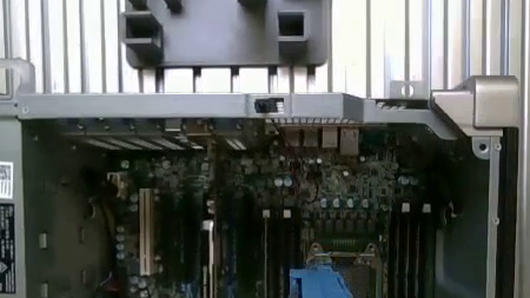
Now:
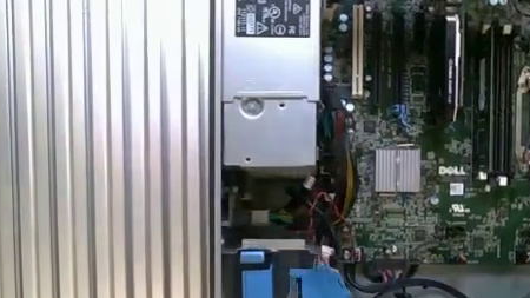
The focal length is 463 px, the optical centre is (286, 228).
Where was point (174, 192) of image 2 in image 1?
out of view
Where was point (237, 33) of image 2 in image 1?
out of view
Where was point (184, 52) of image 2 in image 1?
out of view
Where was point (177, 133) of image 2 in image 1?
out of view
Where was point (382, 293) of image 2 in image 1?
out of view
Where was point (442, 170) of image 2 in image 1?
out of view
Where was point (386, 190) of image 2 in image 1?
out of view
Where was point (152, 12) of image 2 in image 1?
out of view
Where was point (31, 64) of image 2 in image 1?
out of view
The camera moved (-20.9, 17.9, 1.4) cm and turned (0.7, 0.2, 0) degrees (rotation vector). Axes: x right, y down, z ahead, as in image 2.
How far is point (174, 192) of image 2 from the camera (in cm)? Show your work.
Same point in image 1: out of view, so can't triangulate
Depth ≈ 48.4 cm
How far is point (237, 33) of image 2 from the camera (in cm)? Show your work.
Same point in image 1: out of view, so can't triangulate
Depth ≈ 30.8 cm
